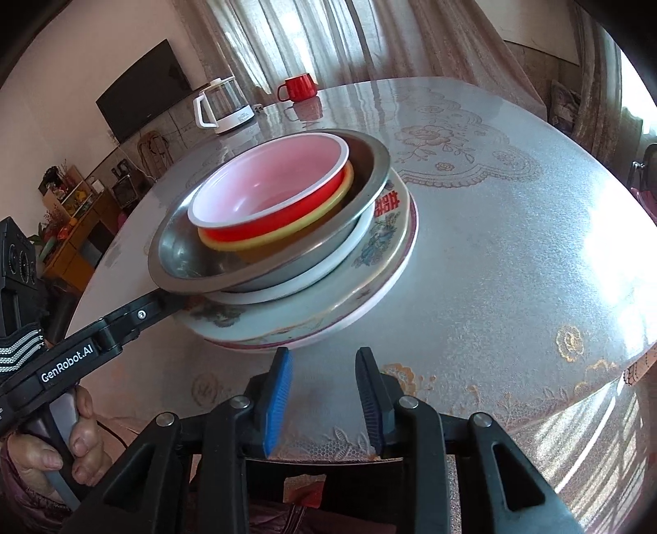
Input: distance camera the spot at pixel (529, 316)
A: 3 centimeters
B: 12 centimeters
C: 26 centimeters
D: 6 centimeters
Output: B: 12 centimeters
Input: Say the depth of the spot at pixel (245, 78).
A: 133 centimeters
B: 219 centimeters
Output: A: 133 centimeters
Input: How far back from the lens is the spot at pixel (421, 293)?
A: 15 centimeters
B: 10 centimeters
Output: A: 15 centimeters
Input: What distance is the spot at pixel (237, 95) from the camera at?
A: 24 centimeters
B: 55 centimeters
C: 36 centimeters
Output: B: 55 centimeters
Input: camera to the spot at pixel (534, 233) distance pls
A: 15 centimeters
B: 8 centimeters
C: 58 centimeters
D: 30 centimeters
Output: A: 15 centimeters
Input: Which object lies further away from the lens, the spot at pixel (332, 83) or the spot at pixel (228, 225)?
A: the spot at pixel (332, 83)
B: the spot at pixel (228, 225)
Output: A: the spot at pixel (332, 83)
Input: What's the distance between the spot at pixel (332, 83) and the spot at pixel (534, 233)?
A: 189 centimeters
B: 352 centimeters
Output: A: 189 centimeters
